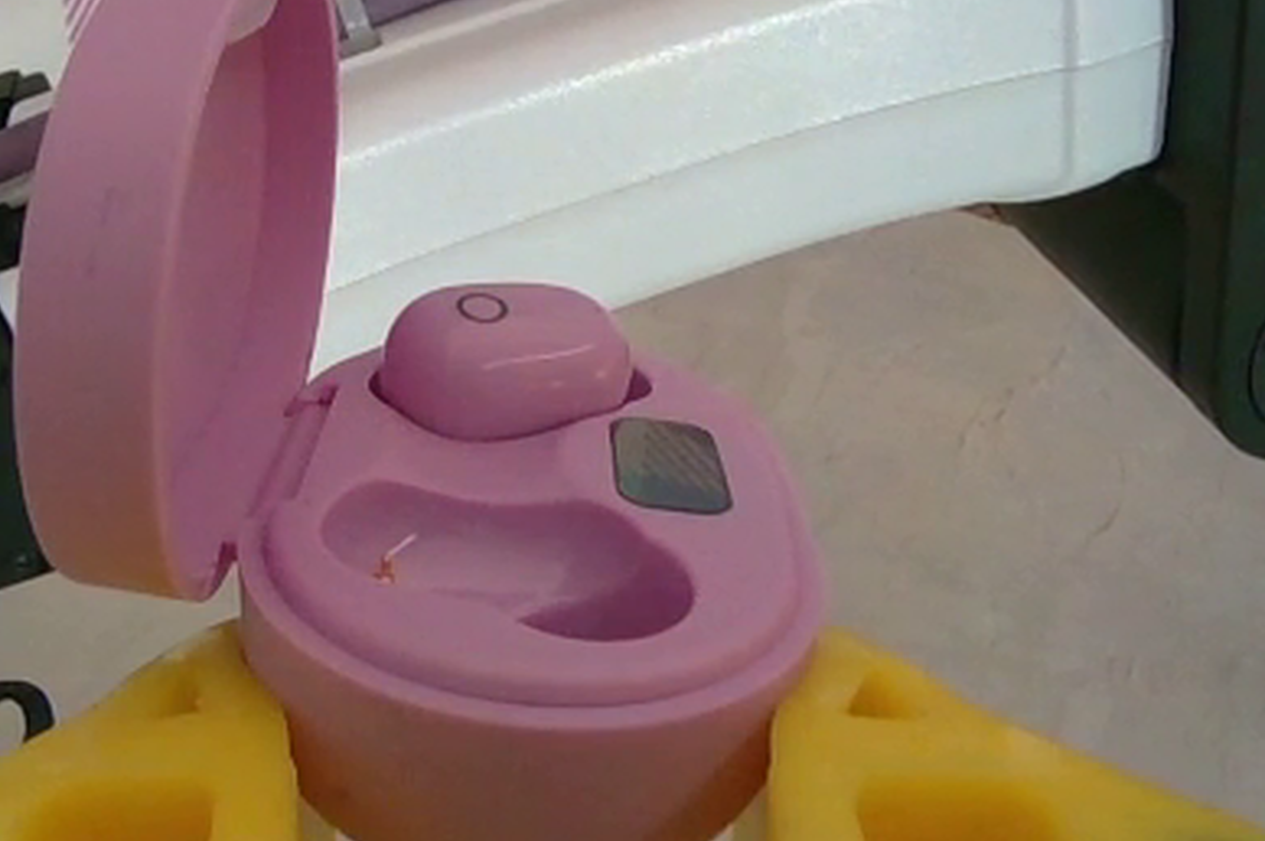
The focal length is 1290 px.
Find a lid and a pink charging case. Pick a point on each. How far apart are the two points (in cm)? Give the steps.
Lid: pixel (177, 220), depth: about 6.5 cm
Pink charging case: pixel (533, 640), depth: about 7.3 cm
Offset across the image: about 3.0 cm
Depth offset = 7.3 - 6.5 = 0.8 cm
Distance = sqrt(offset across the image^2 + depth offset^2) = sqrt(3.0^2 + 0.8^2) = 3.1 cm
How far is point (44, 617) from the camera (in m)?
0.44
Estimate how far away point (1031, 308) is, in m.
0.66
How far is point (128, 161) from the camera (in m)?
0.07
